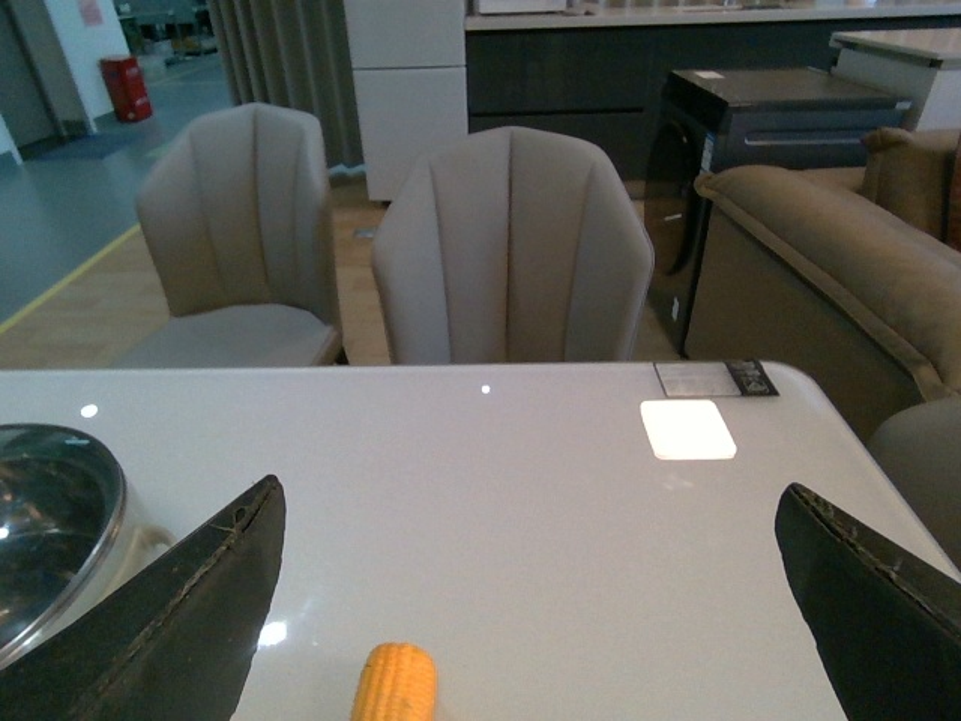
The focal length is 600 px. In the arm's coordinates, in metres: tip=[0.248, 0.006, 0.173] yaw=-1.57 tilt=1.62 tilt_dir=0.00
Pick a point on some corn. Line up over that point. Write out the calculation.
Corn: at (398, 679)
Going straight down, the gripper lands: below the picture
Error right in the picture: about -0.069 m
Error up in the picture: about 0.163 m
Picture right, in the arm's axes = (cos(yaw), sin(yaw)) = (cos(-1.57), sin(-1.57)) = (0.001, -1.000)
Picture up, in the arm's axes = (-sin(yaw), cos(yaw)) = (1.000, 0.001)
Move = error right * picture right + error up * picture up = -0.069 * (0.001, -1.000) + 0.163 * (1.000, 0.001) = (0.163, 0.069) m
Goal = tip + move = (0.248, 0.006) + (0.163, 0.069) = (0.411, 0.075) m
Distance to move = sqrt(0.163^2 + 0.069^2) = 0.177 m
Already lined up (within 0.02 m)? 0.177 >= 0.02, so no
